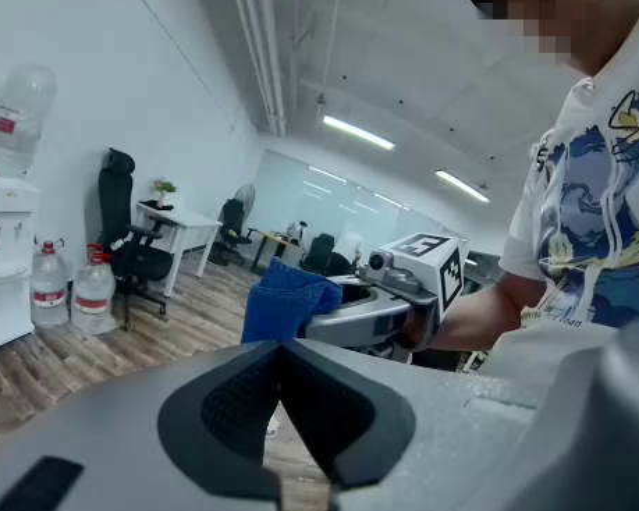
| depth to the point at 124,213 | 120 cm |
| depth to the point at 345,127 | 329 cm |
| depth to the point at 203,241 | 338 cm |
